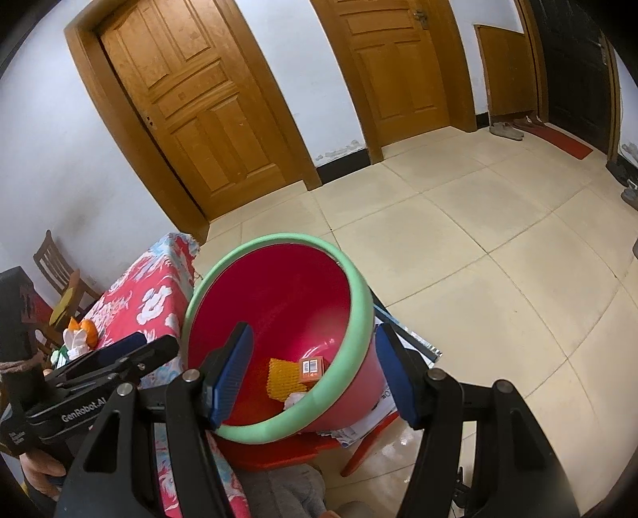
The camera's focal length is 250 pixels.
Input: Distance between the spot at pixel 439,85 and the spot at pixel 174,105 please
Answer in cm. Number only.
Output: 189.6
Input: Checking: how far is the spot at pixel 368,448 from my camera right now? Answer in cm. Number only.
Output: 38.5
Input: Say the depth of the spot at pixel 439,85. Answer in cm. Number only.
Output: 132.5
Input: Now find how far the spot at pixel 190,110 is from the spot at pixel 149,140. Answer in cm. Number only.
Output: 34.5
